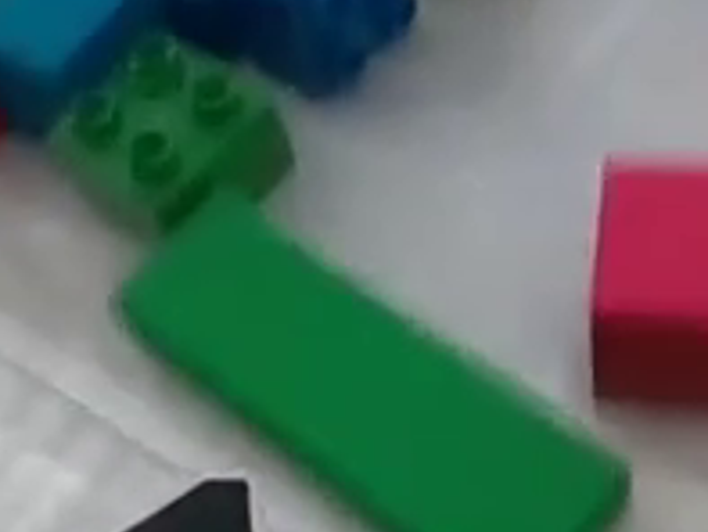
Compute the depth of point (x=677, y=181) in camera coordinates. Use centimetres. 17.8 centimetres
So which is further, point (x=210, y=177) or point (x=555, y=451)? point (x=210, y=177)
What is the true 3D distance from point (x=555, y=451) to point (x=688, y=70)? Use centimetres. 9.3 centimetres
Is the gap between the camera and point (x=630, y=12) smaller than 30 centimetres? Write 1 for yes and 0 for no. 1
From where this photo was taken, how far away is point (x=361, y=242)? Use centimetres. 22.1 centimetres
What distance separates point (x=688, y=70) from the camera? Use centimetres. 22.8 centimetres
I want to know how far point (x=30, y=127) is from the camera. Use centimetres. 24.0 centimetres
